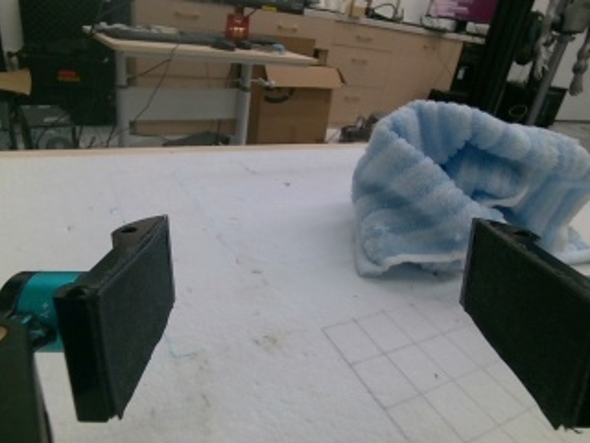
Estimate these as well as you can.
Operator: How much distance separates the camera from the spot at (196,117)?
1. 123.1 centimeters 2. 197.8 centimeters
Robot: 2
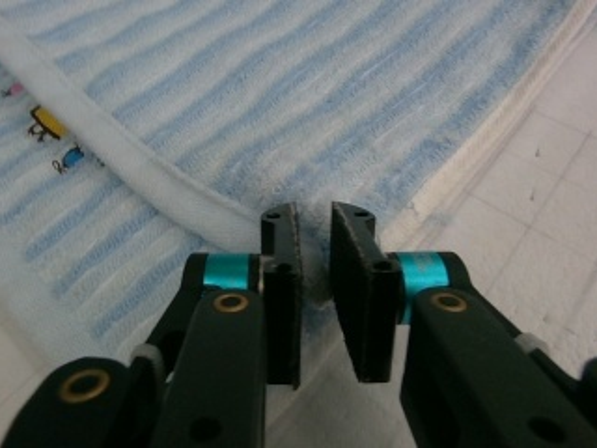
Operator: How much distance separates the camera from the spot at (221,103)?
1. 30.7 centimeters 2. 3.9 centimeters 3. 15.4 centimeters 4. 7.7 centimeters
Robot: 3
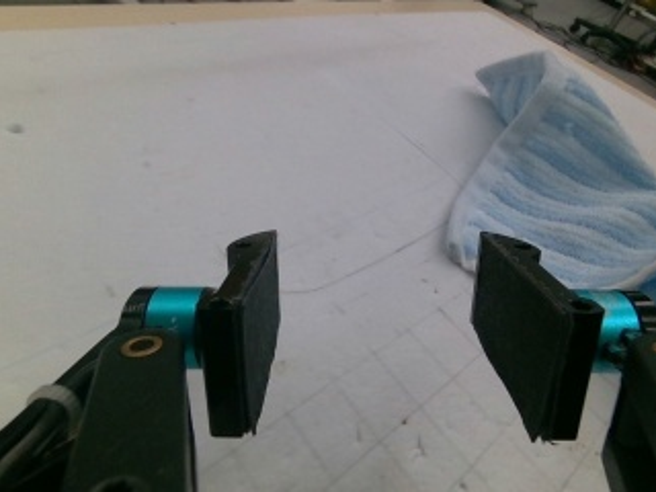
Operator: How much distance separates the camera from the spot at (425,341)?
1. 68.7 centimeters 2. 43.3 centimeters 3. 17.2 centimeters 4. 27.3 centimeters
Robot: 3
